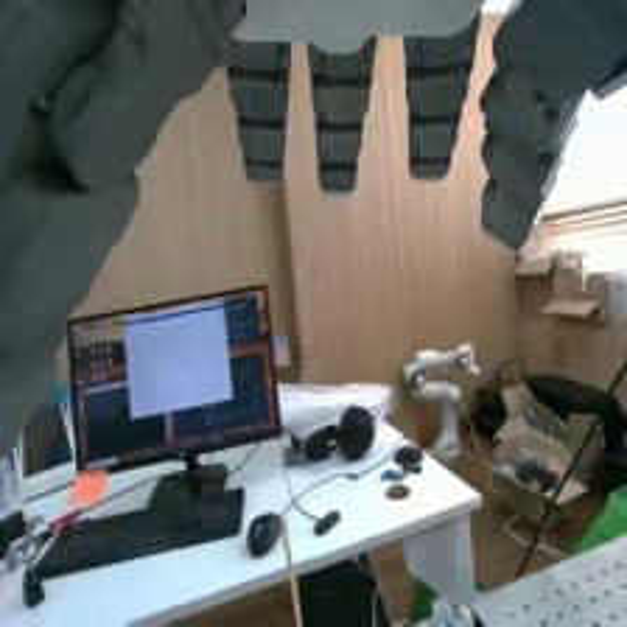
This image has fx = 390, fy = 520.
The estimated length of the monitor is 53 centimeters.
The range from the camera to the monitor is 104 centimeters.
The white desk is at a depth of 84 centimeters.
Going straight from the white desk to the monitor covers 58 centimeters.
